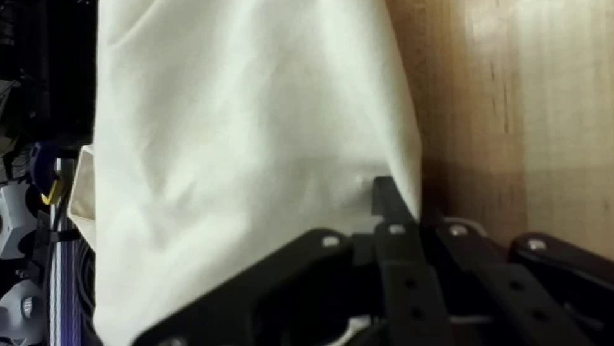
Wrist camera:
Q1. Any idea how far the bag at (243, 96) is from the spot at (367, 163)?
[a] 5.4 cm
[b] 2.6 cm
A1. [a]

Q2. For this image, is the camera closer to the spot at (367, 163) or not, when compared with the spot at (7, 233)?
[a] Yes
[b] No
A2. [a]

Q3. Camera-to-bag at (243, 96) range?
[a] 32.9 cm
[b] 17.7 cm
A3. [b]

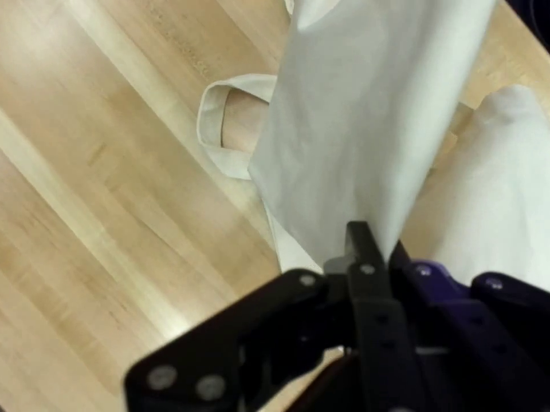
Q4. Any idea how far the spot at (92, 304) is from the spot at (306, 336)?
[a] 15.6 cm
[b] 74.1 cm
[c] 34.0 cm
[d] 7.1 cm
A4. [c]

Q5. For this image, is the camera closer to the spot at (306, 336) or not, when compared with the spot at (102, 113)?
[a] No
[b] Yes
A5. [b]

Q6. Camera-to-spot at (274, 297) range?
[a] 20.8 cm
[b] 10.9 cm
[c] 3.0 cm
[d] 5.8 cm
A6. [b]

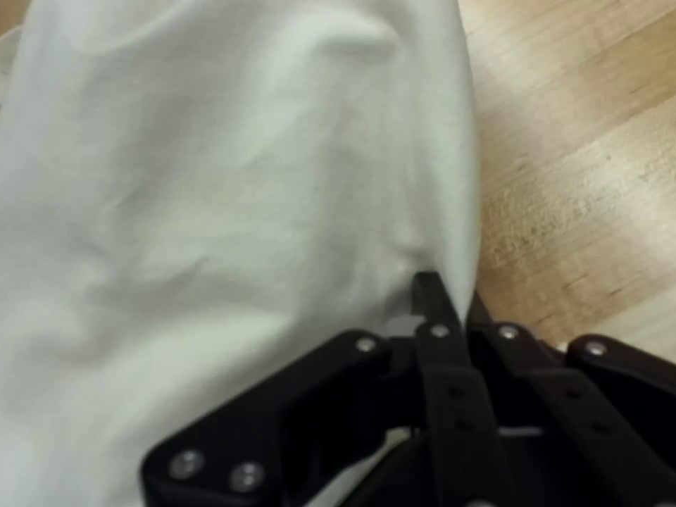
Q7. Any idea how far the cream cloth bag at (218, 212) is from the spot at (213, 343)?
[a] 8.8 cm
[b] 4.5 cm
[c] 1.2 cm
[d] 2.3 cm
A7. [b]

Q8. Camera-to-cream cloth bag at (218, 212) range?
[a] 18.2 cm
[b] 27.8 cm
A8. [a]

